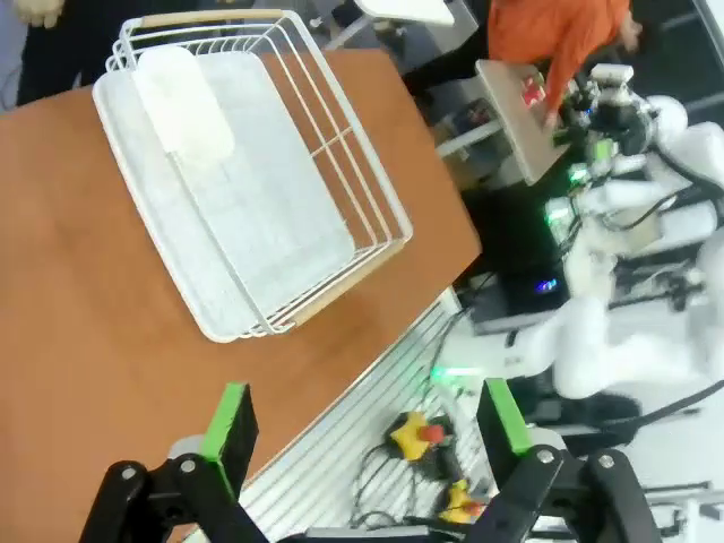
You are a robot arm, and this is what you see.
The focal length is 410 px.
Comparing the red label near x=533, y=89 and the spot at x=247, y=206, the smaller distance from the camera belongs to the spot at x=247, y=206.
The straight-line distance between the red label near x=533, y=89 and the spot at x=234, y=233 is 2.116 m.
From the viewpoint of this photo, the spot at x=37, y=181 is 0.383 m away.
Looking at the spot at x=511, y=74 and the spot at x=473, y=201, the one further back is the spot at x=473, y=201.
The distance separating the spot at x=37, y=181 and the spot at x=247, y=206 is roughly 0.308 m.
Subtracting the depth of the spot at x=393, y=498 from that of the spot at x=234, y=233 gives -0.216 m.
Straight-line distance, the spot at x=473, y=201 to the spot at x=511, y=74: 0.780 m.
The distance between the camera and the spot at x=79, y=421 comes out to 0.370 m.
